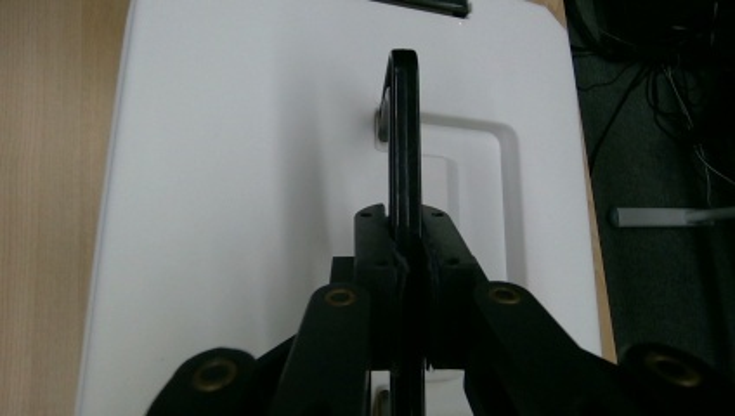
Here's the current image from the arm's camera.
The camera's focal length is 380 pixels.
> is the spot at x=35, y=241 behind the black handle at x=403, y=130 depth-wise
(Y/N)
Y
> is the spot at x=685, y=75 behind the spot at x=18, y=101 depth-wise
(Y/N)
Y
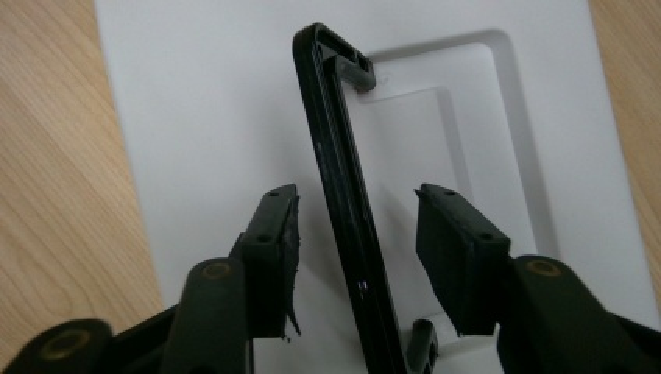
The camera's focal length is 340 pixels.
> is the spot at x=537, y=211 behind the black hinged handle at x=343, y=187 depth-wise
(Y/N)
Y
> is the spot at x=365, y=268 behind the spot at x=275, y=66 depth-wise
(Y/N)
N
